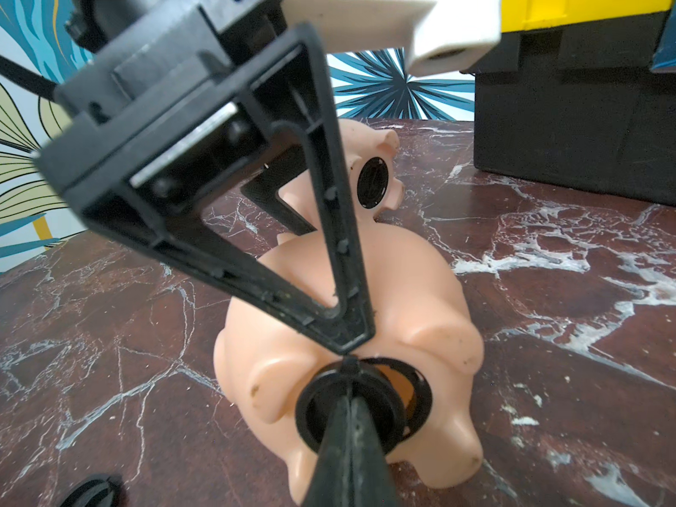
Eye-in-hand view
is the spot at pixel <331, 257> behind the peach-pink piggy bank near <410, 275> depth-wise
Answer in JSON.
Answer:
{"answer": false}
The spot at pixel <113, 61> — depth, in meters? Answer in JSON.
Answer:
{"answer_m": 0.072}
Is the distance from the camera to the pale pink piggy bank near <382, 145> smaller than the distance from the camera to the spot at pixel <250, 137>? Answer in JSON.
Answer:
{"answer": false}
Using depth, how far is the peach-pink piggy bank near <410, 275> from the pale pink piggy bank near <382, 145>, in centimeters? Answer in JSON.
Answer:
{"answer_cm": 17.1}
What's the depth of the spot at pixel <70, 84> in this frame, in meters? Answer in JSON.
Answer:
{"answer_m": 0.073}
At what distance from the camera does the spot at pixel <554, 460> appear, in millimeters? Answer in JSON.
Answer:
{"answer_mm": 131}
